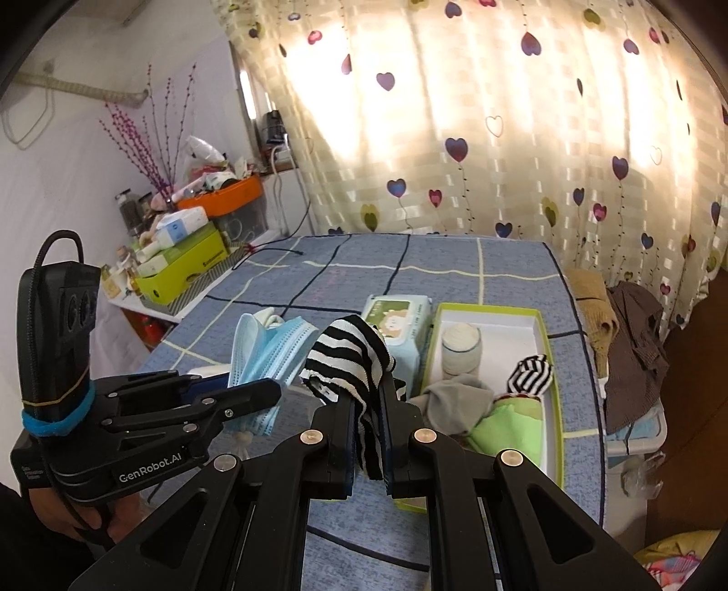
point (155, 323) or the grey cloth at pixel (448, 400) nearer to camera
the grey cloth at pixel (448, 400)
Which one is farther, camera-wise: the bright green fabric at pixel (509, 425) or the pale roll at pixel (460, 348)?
the pale roll
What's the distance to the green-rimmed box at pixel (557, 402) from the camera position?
23.2 centimetres
